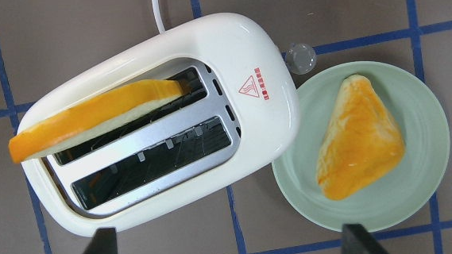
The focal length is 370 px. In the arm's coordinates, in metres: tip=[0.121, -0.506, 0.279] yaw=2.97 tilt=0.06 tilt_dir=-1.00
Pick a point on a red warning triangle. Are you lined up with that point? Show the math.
Red warning triangle: at (249, 88)
Spot straight below the gripper: (222, 164)
Gap right in the image ~ 0.021 m
Gap up in the image ~ 0.059 m
Image right, in the arm's axes = (cos(yaw), sin(yaw)) = (cos(2.97), sin(2.97)) = (-0.985, 0.171)
Image up, in the arm's axes = (-sin(yaw), cos(yaw)) = (-0.171, -0.985)
Move = gap right * image right + gap up * image up = 0.021 * (-0.985, 0.171) + 0.059 * (-0.171, -0.985) = (-0.031, -0.055) m
New position = tip + move = (0.121, -0.506) + (-0.031, -0.055) = (0.090, -0.561) m
Distance to move = sqrt((-0.031)**2 + (-0.055)**2) = 0.063 m
Lined up (within 0.02 m)? 0.063 >= 0.02, so no
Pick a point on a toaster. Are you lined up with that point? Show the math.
Toaster: at (200, 143)
Spot straight below the gripper: (222, 164)
Gap right in the image ~ -0.017 m
Gap up in the image ~ 0.014 m
Image right, in the arm's axes = (cos(yaw), sin(yaw)) = (cos(2.97), sin(2.97)) = (-0.985, 0.171)
Image up, in the arm's axes = (-sin(yaw), cos(yaw)) = (-0.171, -0.985)
Move = gap right * image right + gap up * image up = -0.017 * (-0.985, 0.171) + 0.014 * (-0.171, -0.985) = (0.014, -0.017) m
New position = tip + move = (0.121, -0.506) + (0.014, -0.017) = (0.135, -0.523) m
Distance to move = sqrt(0.014**2 + (-0.017)**2) = 0.022 m
Lined up (within 0.02 m)? 0.022 >= 0.02, so no
